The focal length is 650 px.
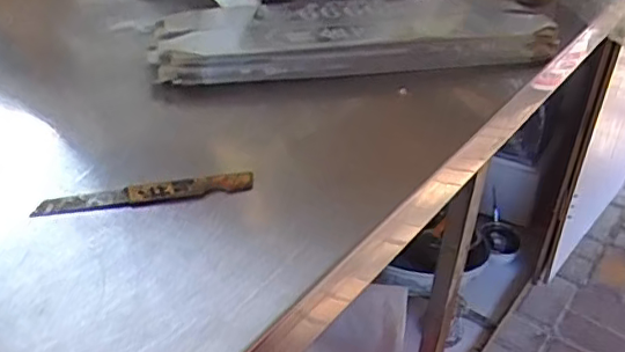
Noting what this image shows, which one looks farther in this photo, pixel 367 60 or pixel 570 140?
pixel 570 140

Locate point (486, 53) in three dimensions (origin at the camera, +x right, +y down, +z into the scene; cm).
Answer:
(12.2, -8.5, 45.3)

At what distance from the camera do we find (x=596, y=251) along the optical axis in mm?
1606

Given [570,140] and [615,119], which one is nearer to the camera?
[570,140]

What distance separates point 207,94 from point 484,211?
1119 millimetres

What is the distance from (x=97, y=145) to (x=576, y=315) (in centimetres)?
121.4

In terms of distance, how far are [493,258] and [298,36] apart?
3.472 ft

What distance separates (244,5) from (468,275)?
36.01 inches

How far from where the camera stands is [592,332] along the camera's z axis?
4.646ft

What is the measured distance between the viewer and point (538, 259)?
4.705ft

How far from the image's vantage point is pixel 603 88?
4.894 ft

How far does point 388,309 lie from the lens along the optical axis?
0.977 meters

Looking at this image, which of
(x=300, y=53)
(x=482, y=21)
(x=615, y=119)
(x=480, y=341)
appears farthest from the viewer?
(x=615, y=119)

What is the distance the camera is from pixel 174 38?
0.414 meters

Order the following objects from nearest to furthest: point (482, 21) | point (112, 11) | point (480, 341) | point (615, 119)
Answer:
point (482, 21) < point (112, 11) < point (480, 341) < point (615, 119)

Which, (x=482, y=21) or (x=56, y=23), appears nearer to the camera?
(x=482, y=21)

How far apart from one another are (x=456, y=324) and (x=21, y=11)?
3.018 feet

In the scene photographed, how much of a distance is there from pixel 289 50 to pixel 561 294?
126.4 centimetres

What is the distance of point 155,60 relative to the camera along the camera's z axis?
411 mm

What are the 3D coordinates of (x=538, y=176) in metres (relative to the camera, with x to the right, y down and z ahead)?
(0.497, 0.001, 1.426)

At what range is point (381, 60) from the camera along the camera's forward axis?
43.3cm

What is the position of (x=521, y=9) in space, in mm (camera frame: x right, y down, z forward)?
(158, -126, 491)

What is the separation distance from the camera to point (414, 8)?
0.500 metres
